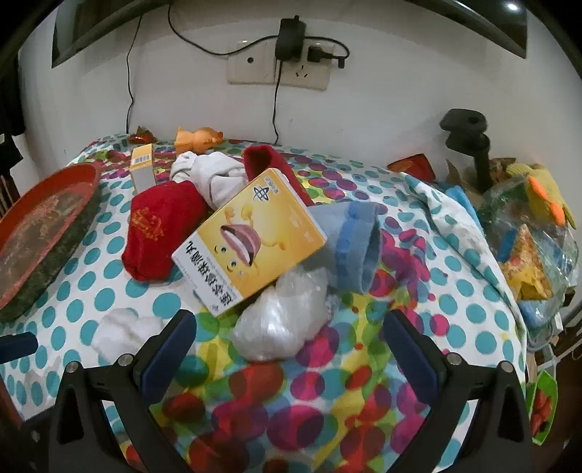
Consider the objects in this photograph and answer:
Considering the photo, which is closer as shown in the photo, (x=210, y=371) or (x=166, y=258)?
(x=210, y=371)

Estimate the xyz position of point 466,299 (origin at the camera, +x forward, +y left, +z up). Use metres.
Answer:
(0.158, -0.165, -0.051)

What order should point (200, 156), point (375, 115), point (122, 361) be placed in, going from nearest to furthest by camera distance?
point (122, 361)
point (200, 156)
point (375, 115)

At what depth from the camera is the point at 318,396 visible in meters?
0.107

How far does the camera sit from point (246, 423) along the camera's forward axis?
0.092 meters

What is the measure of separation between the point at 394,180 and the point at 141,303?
34.4 cm

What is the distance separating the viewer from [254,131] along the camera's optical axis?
1.108 feet

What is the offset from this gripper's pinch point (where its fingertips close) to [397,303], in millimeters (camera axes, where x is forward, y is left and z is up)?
(15, -76, -5)

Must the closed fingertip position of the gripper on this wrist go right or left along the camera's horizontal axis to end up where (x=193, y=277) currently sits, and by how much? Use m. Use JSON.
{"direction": "left", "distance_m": 0.062}

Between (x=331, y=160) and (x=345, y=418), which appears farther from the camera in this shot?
(x=331, y=160)

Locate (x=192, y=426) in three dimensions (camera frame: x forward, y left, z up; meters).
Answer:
(0.085, 0.054, -0.100)

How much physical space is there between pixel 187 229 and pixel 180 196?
0.028m

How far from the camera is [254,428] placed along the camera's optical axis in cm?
9.1

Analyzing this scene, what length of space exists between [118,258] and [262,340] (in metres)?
0.157

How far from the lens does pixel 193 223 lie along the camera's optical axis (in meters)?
0.177

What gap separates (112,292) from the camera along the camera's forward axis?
5.40 inches

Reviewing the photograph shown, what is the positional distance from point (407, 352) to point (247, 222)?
103 mm

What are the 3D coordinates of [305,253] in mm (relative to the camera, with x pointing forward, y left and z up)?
(114, -8, -4)

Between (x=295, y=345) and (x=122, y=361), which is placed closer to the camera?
(x=122, y=361)

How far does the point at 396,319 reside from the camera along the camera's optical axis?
0.312 feet

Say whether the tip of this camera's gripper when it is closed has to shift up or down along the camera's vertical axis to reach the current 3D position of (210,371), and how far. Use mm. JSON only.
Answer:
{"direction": "down", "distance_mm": 38}

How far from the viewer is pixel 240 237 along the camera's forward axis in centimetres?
12.1

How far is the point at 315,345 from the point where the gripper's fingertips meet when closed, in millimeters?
30

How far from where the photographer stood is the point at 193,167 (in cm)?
19.0

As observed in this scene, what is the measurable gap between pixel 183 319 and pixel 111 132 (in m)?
0.536

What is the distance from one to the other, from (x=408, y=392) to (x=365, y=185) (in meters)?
0.249

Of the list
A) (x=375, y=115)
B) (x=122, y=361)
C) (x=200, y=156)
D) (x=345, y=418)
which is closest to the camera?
(x=122, y=361)
